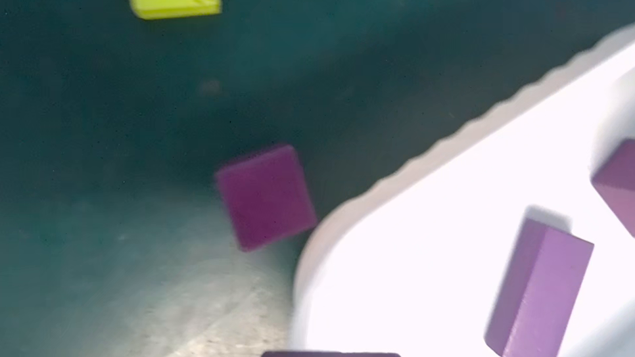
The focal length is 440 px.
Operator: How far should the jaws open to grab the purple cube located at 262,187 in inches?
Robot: Approximately 1.1 inches.
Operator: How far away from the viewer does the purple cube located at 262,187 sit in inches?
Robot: Approximately 6.2 inches.
